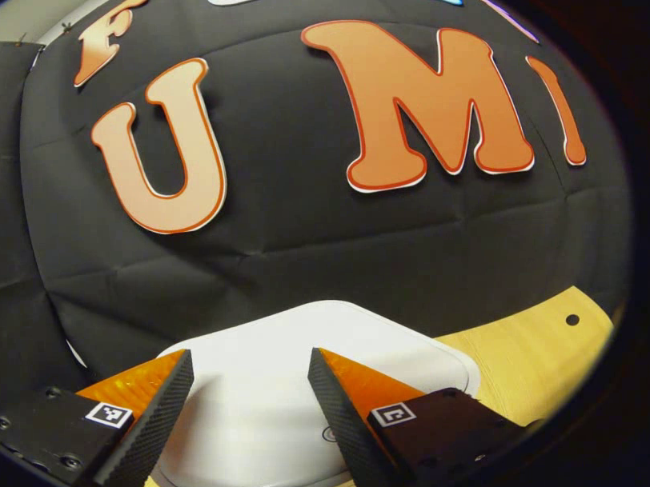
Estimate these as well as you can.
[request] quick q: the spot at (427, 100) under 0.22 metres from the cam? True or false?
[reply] False.
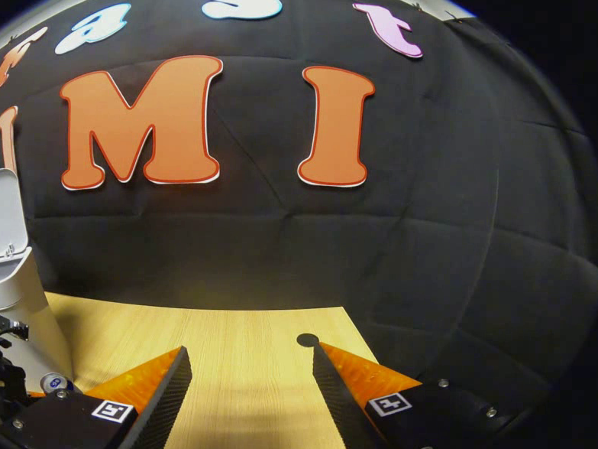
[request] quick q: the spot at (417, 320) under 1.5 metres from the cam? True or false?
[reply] True.
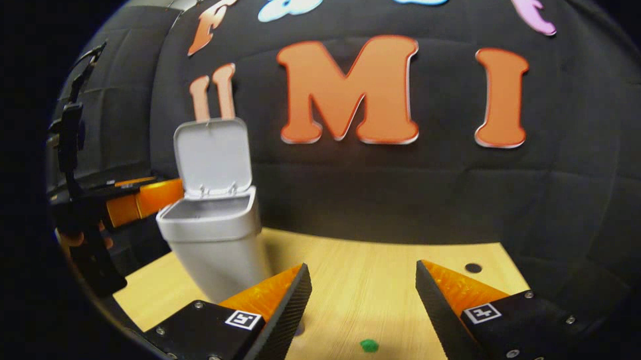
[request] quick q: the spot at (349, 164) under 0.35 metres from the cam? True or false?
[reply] False.
